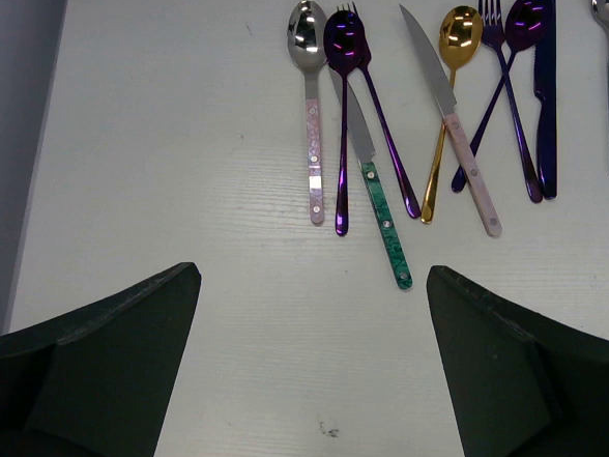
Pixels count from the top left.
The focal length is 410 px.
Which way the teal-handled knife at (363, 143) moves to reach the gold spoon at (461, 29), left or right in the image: right.
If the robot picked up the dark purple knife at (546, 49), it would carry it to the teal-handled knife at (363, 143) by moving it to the left in the frame.
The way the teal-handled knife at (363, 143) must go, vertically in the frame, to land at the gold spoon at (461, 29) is up.
